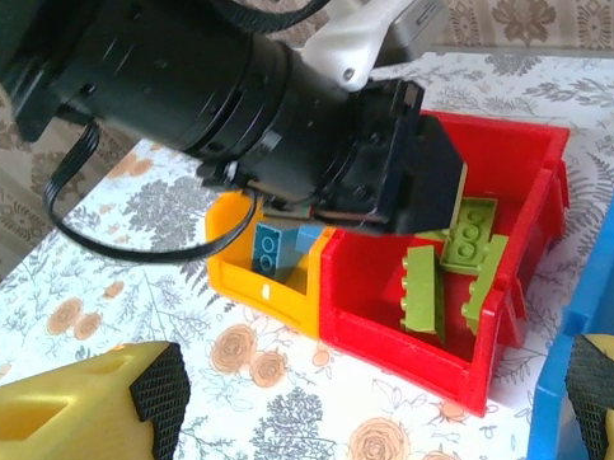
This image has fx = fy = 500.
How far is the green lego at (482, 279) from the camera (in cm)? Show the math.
Physical span ≈ 6.4 cm
Endpoints: (467, 325), (497, 236)
Span in pixels = √((497 - 467)² + (325 - 236)²) = 94 px
Distance from the camera = focal length × physical span / span in pixels = 500 × 6.4 / 94 = 34.0 cm
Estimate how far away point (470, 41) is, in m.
0.586
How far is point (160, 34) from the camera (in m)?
0.150
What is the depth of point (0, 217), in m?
0.614
